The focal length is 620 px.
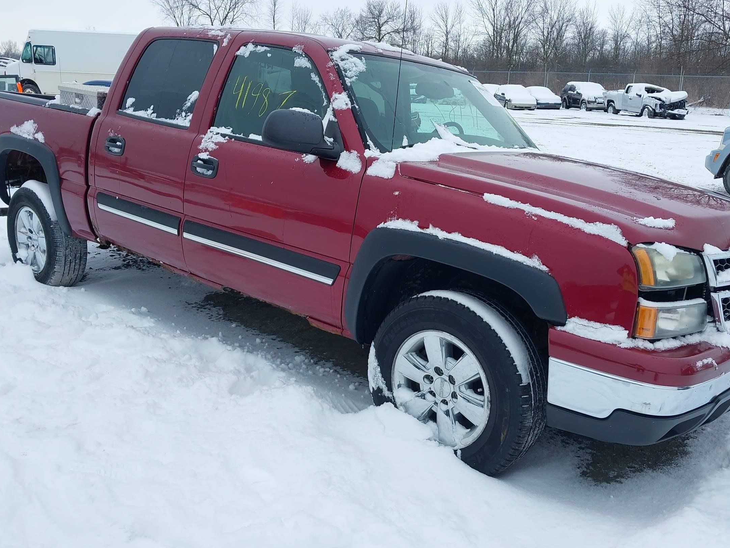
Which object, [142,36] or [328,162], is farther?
[142,36]

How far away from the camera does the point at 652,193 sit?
2748 millimetres

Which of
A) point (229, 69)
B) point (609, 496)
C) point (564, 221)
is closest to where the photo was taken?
point (564, 221)

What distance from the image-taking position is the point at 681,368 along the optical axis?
2252mm

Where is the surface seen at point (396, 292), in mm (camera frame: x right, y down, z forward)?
(158, 90, 3126)

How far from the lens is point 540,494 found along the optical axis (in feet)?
9.07

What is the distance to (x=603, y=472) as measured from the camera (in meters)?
3.01

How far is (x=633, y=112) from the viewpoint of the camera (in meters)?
29.0

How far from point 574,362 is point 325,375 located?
5.68 ft

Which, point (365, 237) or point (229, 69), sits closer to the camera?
point (365, 237)

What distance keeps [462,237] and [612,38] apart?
59671 millimetres

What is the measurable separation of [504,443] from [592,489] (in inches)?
24.8

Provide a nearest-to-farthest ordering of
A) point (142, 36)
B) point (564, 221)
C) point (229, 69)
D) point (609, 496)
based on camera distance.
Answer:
point (564, 221), point (609, 496), point (229, 69), point (142, 36)

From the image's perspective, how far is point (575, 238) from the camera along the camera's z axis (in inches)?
91.6

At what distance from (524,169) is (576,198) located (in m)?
0.45

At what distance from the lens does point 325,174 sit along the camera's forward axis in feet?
9.95

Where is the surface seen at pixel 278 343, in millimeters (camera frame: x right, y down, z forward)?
(-572, 456, 4151)

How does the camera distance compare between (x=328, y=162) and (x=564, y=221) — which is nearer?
(x=564, y=221)

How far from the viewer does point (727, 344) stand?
7.97 feet

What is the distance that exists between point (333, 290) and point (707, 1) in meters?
47.5

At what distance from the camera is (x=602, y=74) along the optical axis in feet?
131

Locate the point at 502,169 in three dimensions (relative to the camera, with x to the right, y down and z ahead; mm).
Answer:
(640, -483, 2851)

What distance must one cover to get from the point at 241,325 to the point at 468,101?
7.06 feet
